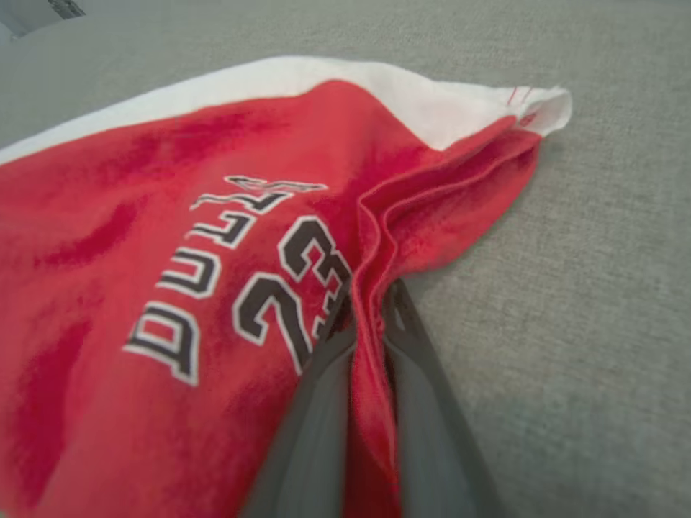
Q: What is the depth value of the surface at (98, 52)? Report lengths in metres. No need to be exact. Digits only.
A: 0.26
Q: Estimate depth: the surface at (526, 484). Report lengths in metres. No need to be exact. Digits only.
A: 0.07
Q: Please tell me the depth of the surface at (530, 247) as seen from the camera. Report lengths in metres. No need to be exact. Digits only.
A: 0.10
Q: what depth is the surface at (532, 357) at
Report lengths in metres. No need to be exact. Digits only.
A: 0.08
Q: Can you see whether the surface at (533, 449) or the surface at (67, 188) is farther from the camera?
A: surface at (67, 188)
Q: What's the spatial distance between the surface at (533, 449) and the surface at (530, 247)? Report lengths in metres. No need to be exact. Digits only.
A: 0.05
